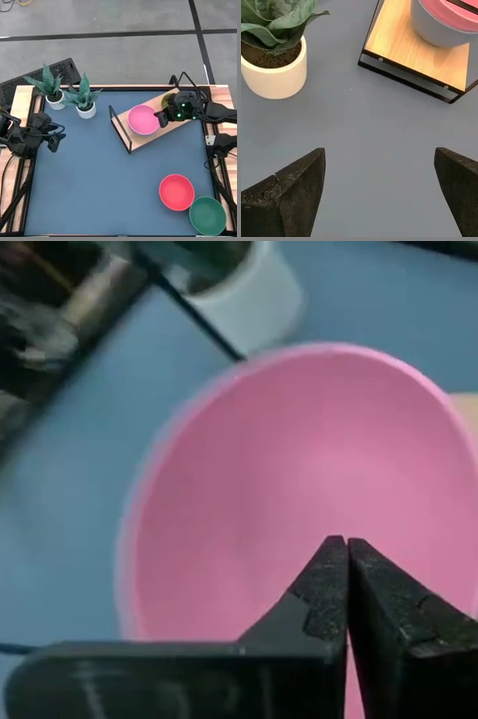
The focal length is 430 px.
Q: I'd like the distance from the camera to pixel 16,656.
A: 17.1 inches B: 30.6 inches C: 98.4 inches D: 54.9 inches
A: A
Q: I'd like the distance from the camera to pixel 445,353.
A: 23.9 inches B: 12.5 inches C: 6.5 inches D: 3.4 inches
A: B
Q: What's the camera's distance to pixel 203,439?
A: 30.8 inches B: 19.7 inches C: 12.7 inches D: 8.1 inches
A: D
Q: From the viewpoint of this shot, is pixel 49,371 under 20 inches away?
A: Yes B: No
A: B
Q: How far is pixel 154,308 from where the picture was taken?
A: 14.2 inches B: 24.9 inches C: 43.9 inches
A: B
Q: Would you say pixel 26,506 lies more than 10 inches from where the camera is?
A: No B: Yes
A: B
